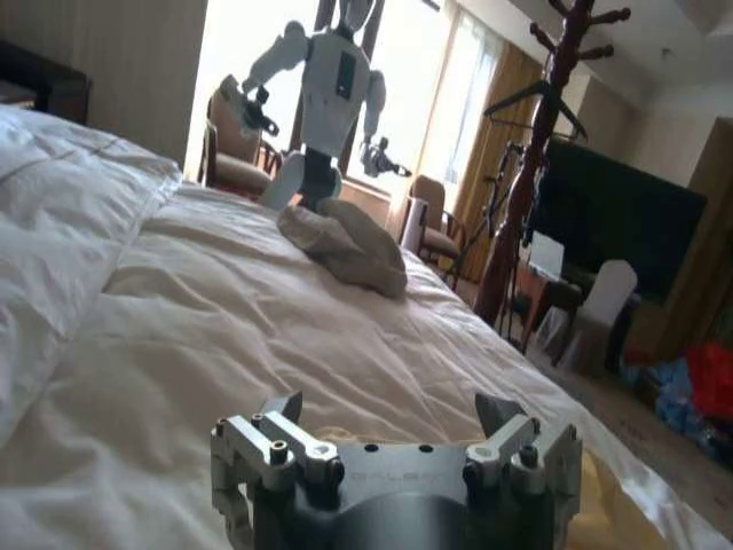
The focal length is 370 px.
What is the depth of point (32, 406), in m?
0.379
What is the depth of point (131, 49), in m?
2.574
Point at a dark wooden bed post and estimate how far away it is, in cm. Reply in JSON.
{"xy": [566, 54], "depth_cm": 133.9}
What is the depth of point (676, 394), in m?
3.398
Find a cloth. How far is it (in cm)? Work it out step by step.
Location: (341, 240)
Edge pixels: (304, 208), (405, 289)
Apparent span = sqrt((405 - 304)^2 + (289 - 208)^2) = 129 px
Real span ≈ 44.5 cm
Depth = focal length * real span / apparent span = 370 * 44.5 / 129 = 127.6 cm
